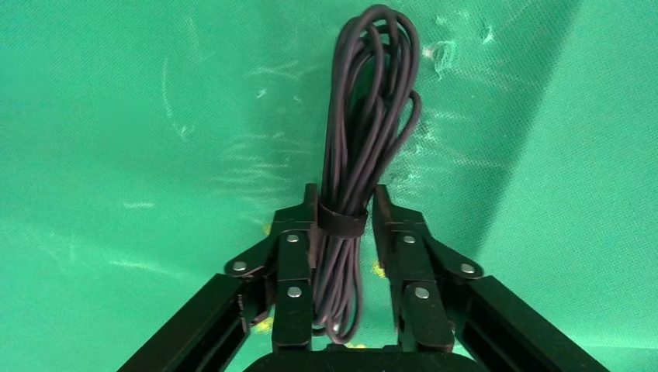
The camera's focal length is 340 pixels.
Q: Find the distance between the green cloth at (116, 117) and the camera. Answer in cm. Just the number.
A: 18.6
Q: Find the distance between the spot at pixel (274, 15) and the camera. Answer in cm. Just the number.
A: 16.1
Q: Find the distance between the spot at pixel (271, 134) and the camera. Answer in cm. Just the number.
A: 17.9
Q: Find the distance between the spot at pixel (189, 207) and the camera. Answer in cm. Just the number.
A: 19.7
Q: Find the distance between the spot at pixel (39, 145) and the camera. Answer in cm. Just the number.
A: 19.6
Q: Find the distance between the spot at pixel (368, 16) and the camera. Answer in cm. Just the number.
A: 14.0
